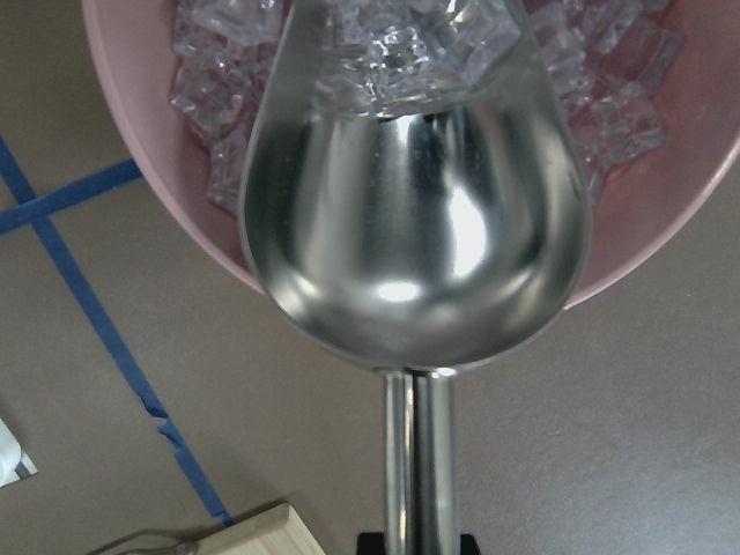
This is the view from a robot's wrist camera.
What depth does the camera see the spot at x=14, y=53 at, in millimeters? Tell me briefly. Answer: 235 mm, roughly.
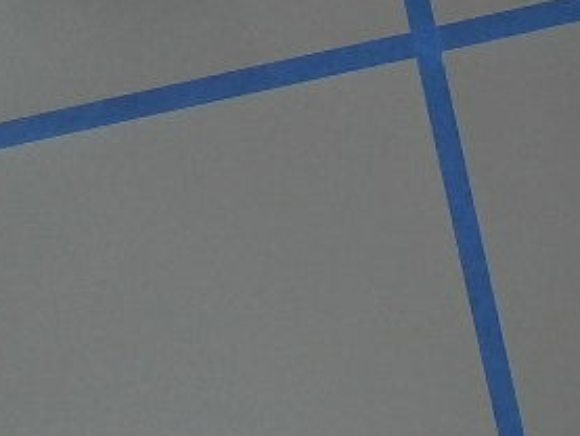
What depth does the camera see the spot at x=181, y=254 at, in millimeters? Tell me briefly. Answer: 387 mm, roughly.
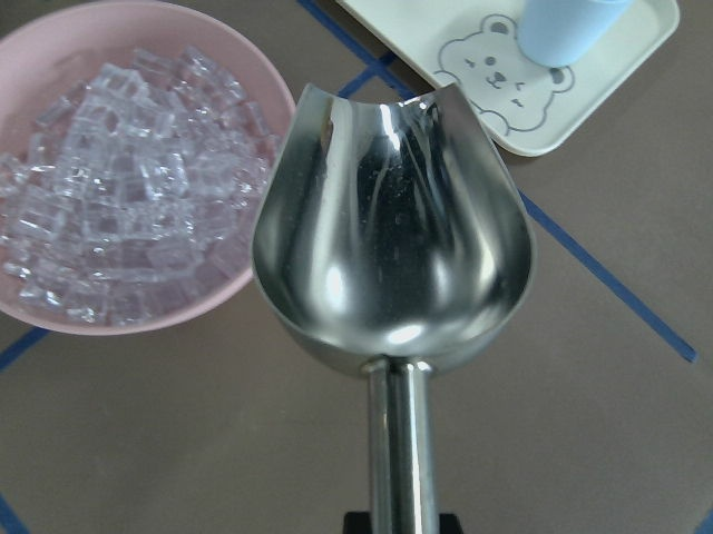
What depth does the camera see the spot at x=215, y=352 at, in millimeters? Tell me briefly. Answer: 351 mm, roughly.
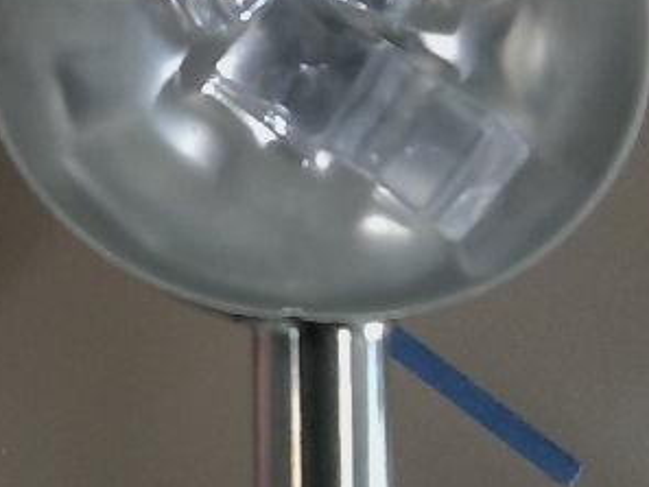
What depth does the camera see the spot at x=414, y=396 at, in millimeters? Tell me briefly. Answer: 351 mm, roughly.
